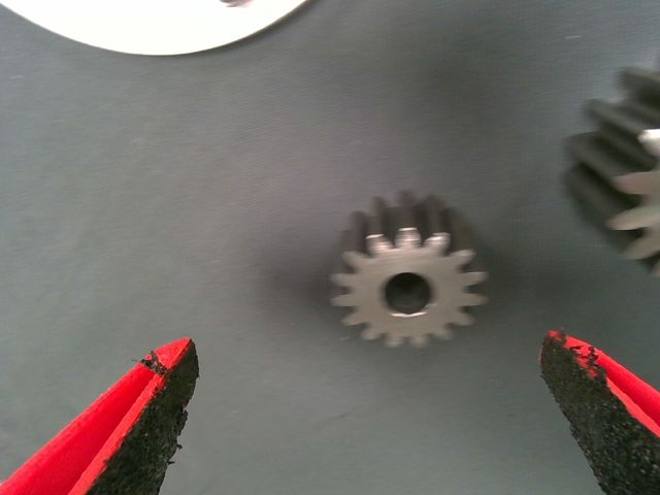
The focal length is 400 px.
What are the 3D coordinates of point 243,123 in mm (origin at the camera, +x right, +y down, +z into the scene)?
(-27, -35, 117)

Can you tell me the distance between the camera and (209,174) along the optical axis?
127 mm

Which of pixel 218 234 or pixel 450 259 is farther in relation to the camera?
pixel 218 234

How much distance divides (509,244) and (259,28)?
0.099m

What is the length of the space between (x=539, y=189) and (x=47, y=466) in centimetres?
13.1

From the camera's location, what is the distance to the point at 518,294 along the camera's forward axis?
139 mm

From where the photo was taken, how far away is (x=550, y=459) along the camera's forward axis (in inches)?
7.26

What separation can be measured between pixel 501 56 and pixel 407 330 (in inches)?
3.14

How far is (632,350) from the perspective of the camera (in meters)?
0.146

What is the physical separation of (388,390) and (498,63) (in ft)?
0.434

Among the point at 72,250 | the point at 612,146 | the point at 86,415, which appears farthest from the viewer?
the point at 72,250

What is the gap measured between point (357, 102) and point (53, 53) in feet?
0.284

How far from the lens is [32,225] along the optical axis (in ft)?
0.468

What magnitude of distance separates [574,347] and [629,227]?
3.1 cm

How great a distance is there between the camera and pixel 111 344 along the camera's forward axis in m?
0.172

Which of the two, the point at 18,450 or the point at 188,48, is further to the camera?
the point at 18,450

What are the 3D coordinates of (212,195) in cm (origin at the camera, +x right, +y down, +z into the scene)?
(-4.1, -1.5, 13.1)

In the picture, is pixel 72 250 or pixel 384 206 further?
pixel 72 250

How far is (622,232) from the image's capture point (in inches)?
3.67

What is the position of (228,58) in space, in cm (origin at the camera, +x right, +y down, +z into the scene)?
(-3.0, -5.0, 10.8)

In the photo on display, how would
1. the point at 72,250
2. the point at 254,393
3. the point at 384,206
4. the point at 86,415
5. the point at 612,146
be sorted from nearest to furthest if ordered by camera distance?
1. the point at 86,415
2. the point at 612,146
3. the point at 384,206
4. the point at 72,250
5. the point at 254,393

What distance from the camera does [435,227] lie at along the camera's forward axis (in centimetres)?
10.9

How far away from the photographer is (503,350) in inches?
6.02
